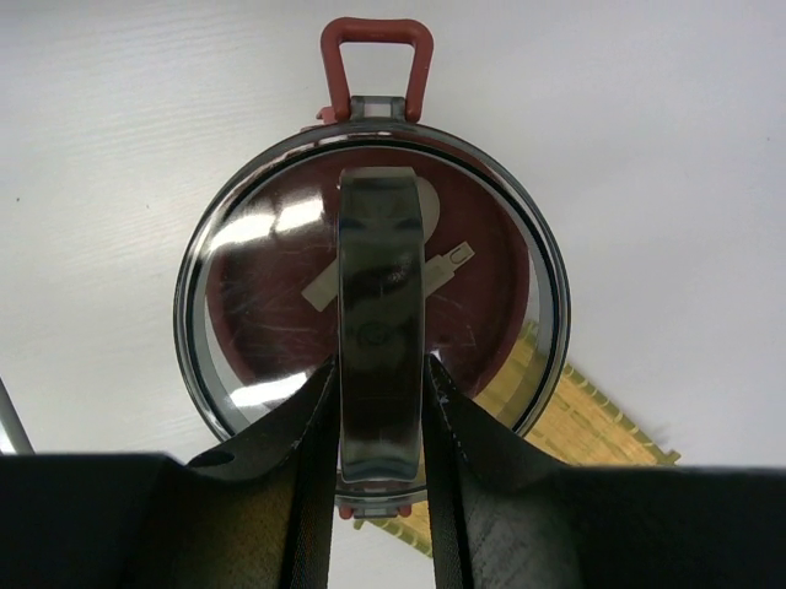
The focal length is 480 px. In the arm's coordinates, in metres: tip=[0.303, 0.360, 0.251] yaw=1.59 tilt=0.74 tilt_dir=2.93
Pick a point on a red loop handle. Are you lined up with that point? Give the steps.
Red loop handle: at (345, 30)
Where the gripper would land if lowered straight down: (380, 363)
Gap right in the picture ≈ -0.007 m
Gap up in the picture ≈ 0.107 m
Picture right, in the arm's axes = (cos(yaw), sin(yaw)) = (cos(1.59), sin(1.59)) = (-0.019, 1.000)
Picture up, in the arm's axes = (-sin(yaw), cos(yaw)) = (-1.000, -0.019)
Move = gap right × picture right + gap up × picture up = -0.007 × (-0.019, 1.000) + 0.107 × (-1.000, -0.019) = (-0.107, -0.009) m
New position = tip + move = (0.303, 0.360) + (-0.107, -0.009) = (0.196, 0.351) m
Distance to move = √((-0.107)² + (-0.009)²) = 0.107 m
Lined up (within 0.02 m)? 0.107 ≥ 0.02, so no
